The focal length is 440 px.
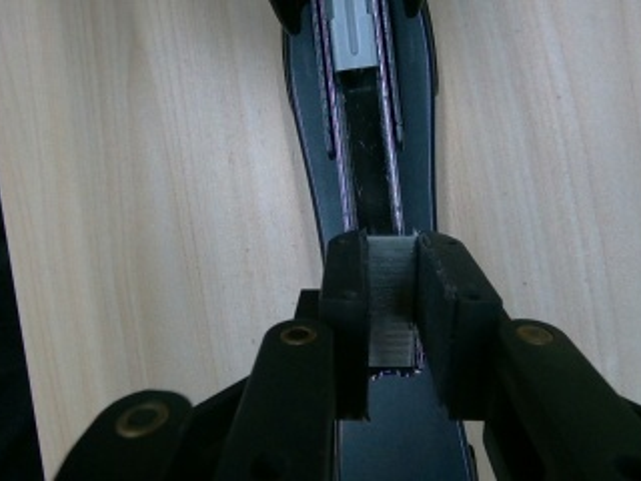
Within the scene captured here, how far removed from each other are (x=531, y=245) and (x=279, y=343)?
12.0 centimetres

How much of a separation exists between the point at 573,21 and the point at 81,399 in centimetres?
24.0

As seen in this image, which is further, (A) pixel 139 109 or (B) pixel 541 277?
(A) pixel 139 109

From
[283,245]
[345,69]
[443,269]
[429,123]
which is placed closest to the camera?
[443,269]

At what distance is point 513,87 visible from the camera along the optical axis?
0.154 m

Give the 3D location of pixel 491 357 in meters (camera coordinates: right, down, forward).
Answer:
(0.029, 0.020, 0.072)

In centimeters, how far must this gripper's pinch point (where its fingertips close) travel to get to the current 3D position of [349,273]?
3.1

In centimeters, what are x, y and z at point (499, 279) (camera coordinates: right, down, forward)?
(6.6, 1.4, 15.6)

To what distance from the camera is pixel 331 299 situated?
7.5 centimetres

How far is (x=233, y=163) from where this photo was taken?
0.172 metres

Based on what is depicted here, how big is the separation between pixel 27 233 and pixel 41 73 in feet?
0.215

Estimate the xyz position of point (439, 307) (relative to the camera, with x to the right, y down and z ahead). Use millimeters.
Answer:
(22, 12, 79)

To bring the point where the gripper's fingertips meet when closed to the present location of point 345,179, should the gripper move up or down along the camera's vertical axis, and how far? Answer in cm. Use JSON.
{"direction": "up", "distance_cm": 2.4}

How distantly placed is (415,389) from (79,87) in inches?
6.90

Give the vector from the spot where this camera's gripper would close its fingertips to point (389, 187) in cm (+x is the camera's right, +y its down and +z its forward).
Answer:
(0.1, -2.1, 0.5)

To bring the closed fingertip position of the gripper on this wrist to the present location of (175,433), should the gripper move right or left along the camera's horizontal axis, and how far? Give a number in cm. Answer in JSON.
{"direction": "left", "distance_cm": 3.5}

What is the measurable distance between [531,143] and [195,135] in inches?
5.03

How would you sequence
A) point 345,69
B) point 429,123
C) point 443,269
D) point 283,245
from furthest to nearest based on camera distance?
point 283,245 → point 429,123 → point 345,69 → point 443,269

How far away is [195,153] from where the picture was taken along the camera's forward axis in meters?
0.175

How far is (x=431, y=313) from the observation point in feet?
0.278

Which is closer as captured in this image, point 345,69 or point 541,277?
point 345,69

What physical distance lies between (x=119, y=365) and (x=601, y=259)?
7.48 inches

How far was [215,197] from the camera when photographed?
0.173 metres

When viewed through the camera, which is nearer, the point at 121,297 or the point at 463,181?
the point at 463,181

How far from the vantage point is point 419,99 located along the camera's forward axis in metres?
0.145

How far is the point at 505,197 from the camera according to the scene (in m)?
0.155

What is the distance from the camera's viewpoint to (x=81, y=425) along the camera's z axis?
0.184 metres
